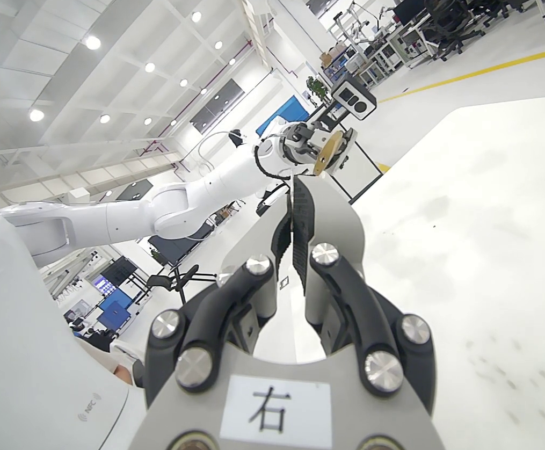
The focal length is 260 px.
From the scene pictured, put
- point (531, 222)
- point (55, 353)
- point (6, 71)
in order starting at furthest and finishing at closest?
1. point (6, 71)
2. point (55, 353)
3. point (531, 222)

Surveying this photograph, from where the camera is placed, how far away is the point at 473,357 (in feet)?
0.75

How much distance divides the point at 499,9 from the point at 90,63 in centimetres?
588.7

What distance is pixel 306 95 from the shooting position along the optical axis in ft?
19.29

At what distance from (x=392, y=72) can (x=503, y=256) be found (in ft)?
22.59

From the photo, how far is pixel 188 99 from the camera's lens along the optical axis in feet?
19.49

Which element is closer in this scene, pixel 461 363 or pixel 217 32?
pixel 461 363

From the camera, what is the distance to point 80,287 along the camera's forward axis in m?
4.89

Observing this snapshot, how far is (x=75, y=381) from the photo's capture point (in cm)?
35.4

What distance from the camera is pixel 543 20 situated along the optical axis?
1.97 meters

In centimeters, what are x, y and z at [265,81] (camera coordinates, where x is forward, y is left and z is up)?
(571.2, 14.2, 339.3)

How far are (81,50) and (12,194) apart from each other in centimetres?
275.1

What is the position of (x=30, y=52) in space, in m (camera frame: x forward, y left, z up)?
(2.562, 2.819, 1.959)

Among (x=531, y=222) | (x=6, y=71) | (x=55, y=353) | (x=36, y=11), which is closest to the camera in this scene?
(x=531, y=222)

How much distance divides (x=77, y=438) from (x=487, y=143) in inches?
28.75

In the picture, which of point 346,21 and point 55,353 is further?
point 346,21

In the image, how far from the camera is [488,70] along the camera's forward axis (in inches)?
86.24

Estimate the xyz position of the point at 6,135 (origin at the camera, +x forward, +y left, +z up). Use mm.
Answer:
(3269, 3754, 1228)

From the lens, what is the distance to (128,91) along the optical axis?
4.44 m

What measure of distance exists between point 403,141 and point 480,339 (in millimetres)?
2869

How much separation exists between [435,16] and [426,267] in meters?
4.89

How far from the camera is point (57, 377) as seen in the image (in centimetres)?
33.9

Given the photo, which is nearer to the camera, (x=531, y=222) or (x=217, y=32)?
(x=531, y=222)
